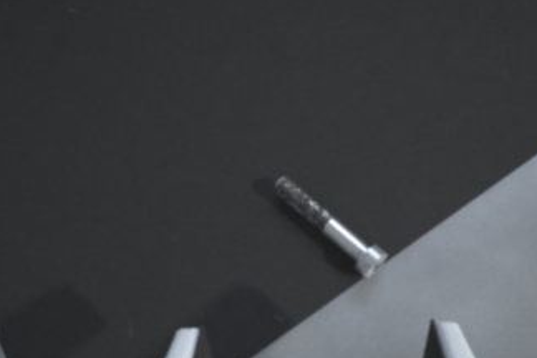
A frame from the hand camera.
tool tip to the bolt: 2.4 inches
approach-axis distance from the gripper tips to point column 352, row 75: 5.1 inches
forward gap from the gripper tips along the tool axis to point column 380, row 289: 1.8 inches
point column 352, row 75 left-right offset from the gripper axis: 0.7 inches to the right
